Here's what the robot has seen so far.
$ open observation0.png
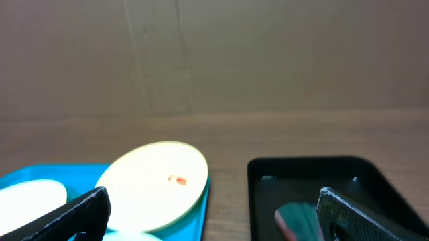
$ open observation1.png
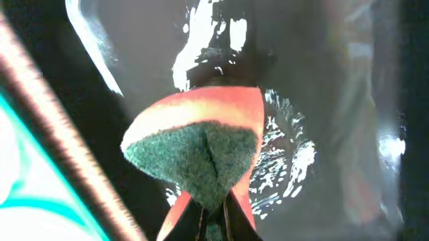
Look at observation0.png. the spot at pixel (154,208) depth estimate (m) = 0.323
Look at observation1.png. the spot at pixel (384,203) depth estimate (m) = 0.156
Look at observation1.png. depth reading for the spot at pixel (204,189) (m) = 0.075
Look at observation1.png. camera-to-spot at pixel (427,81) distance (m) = 0.118
